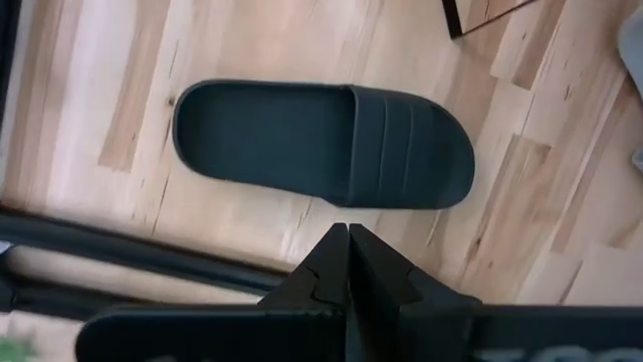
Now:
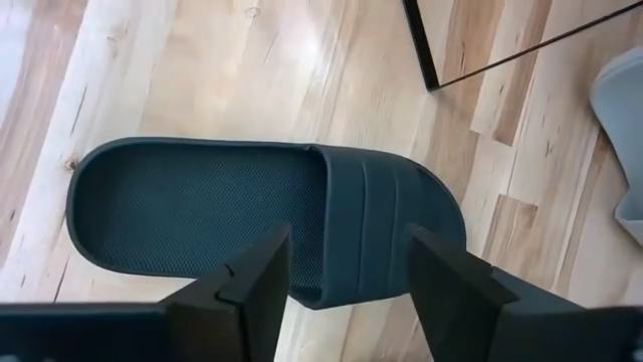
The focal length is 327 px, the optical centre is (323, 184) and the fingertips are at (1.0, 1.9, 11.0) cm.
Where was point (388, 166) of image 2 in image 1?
[406, 102]
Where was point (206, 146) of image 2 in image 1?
[267, 86]
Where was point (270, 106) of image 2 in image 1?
[315, 53]
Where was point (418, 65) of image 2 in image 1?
[443, 14]
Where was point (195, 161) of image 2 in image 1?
[259, 98]
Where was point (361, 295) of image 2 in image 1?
[378, 201]
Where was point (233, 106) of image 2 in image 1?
[286, 53]
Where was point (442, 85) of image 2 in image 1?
[465, 33]
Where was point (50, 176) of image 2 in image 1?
[157, 108]
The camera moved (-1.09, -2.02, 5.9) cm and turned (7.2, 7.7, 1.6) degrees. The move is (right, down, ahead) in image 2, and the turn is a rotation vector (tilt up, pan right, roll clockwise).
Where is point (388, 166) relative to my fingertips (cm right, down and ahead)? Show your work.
In image 1: (406, 102)
Lens distortion: small
Corrected for the turn = (406, 102) rotated by (-7.2, -7.7, -1.6) degrees = (357, 144)
Parallax in x = 357 - 388 = -31 px
Pixels from centre = 357 - 323 = 34 px
Depth = (focal length * move right - pixels from centre * move ahead) / parallax = (327 * (-1.09) - 34 * 5.9) / (-31) = (-356.43 - 200.6) / (-31) = -557.03 / (-31) = 18.0 cm
Right of the camera = (x - centre x) * depth / focal length = (388 - 323) * 18.0 / 327 = 3.6 cm
Down from the camera = (y - centre y) * depth / focal length = (166 - 184) * 18.0 / 327 = -1.0 cm
Offset = (right, down, depth) - fingertips = (3.6, -1.0, 18.0) - (1.0, 1.9, 11.0) = (2.6, -2.9, 7.0) cm
Between the fingers? no
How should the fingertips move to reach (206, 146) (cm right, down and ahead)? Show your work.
In image 1: (267, 86)
Lens distortion: small
Corrected for the turn = (267, 86) rotated by (-7.2, -7.7, -1.6) degrees = (221, 129)
Parallax in y = 129 - 146 = -17 px
Pixels from centre = 129 - 184 = -55 px
Depth = (focal length * move down - pixels from centre * move ahead) / parallax = (327 * (-2.02) - (-55) * 5.9) / (-17) = (-660.54 - (-324.5)) / (-17) = -336.04 / (-17) = 19.8 cm
Right of the camera = (x - centre x) * depth / focal length = (206 - 323) * 19.8 / 327 = -7.1 cm
Down from the camera = (y - centre y) * depth / focal length = (146 - 184) * 19.8 / 327 = -2.3 cm
Offset = (right, down, depth) - fingertips = (-7.1, -2.3, 19.8) - (1.0, 1.9, 11.0) = (-8.1, -4.2, 8.8) cm
Between the fingers? no
